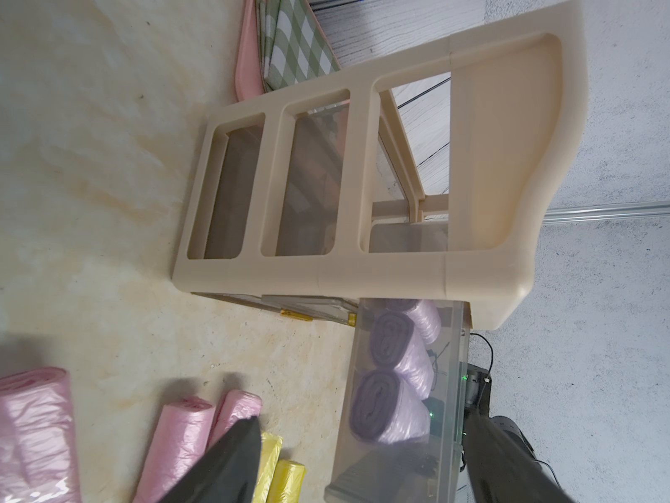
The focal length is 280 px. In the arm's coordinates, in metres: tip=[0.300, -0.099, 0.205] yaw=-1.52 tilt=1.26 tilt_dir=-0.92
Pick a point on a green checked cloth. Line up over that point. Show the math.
Green checked cloth: at (302, 58)
Spot straight below the gripper: (72, 374)
Error right in the image: about 0.210 m
Error up in the image: about 0.337 m
Image right, in the arm's axes = (cos(yaw), sin(yaw)) = (cos(-1.52), sin(-1.52)) = (0.051, -0.999)
Image up, in the arm's axes = (-sin(yaw), cos(yaw)) = (0.999, 0.051)
Move = error right * image right + error up * image up = 0.210 * (0.051, -0.999) + 0.337 * (0.999, 0.051) = (0.347, -0.193) m
Goal = tip + move = (0.300, -0.099) + (0.347, -0.193) = (0.647, -0.292) m
Length of the move = sqrt(0.347^2 + (-0.193)^2) = 0.397 m
Lined up before moving (within 0.02 m)? 0.397 >= 0.02, so no
